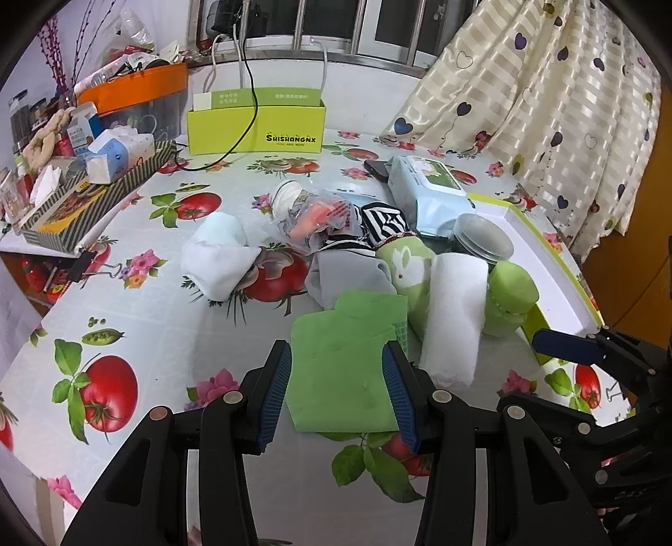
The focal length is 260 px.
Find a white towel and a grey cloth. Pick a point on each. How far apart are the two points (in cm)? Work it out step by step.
White towel: pixel (458, 285), depth ≈ 17.4 cm
Grey cloth: pixel (337, 271), depth ≈ 19.7 cm
Gap in the image plane ≈ 8.9 cm
Depth gap = 19.7 − 17.4 = 2.3 cm
Straight-line distance = √(gap in the image plane² + depth gap²) = √(8.9² + 2.3²) = 9.2 cm
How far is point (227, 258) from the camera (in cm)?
19.5
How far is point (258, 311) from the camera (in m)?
0.20
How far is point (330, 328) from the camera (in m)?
0.18
